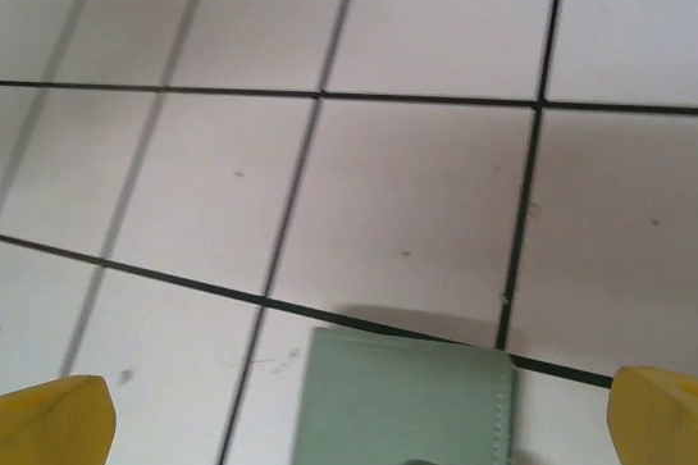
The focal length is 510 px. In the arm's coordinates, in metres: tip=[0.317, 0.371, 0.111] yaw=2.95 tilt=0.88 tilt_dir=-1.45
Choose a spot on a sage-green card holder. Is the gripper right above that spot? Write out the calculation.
Sage-green card holder: at (405, 428)
Going straight down, the gripper lands at: (455, 400)
Error right in the picture: about -0.018 m
Error up in the picture: about -0.010 m
Picture right, in the arm's axes = (cos(yaw), sin(yaw)) = (cos(2.95), sin(2.95)) = (-0.982, 0.190)
Picture up, in the arm's axes = (-sin(yaw), cos(yaw)) = (-0.190, -0.982)
Move = error right * picture right + error up * picture up = -0.018 * (-0.982, 0.190) + (-0.010) * (-0.190, -0.982) = (0.020, 0.006) m
Goal = tip + move = (0.317, 0.371) + (0.020, 0.006) = (0.337, 0.377) m
Length of the move = sqrt(0.020^2 + 0.006^2) = 0.021 m
Lined up (within 0.02 m)? 0.021 >= 0.02, so no
